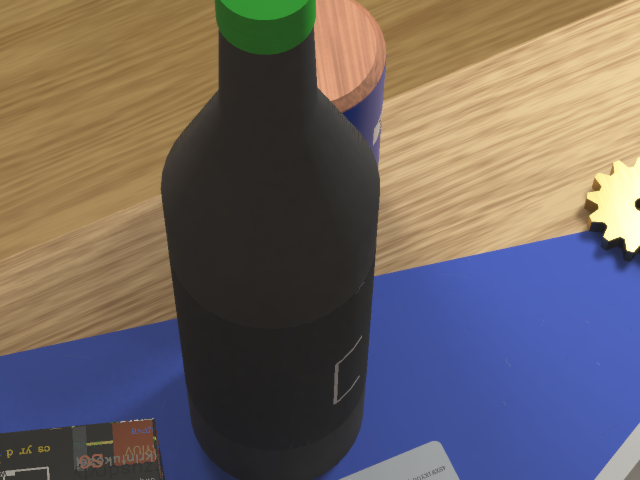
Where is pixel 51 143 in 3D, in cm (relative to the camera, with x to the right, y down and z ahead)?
(-24.9, -9.0, 166.3)

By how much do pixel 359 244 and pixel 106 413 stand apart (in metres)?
0.212

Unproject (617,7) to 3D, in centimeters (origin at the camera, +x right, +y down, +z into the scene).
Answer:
(14.8, -11.6, 89.0)

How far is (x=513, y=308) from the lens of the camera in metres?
0.806

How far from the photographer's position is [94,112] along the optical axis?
1680mm

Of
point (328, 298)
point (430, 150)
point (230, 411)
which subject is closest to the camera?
point (328, 298)

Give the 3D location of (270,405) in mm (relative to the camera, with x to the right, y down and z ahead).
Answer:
(-19, 64, 689)

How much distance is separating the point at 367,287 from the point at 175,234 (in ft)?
0.270

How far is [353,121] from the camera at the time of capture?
2.389 feet

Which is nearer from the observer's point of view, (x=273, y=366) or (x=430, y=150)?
(x=273, y=366)

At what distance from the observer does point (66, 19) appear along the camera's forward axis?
1.733m

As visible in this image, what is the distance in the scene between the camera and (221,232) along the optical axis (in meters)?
0.593

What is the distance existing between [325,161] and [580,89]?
1.026 ft

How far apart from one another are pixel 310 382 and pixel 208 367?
0.039 m

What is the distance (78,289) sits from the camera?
0.809 meters

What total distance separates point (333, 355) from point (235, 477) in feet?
0.392

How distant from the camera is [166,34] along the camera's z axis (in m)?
1.725

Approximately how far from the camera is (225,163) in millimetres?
578

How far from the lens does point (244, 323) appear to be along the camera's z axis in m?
0.631

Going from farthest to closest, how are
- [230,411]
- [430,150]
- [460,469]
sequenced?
[430,150] > [460,469] > [230,411]

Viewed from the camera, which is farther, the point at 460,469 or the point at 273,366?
the point at 460,469

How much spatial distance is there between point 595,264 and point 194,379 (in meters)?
0.212

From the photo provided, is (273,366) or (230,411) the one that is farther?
(230,411)
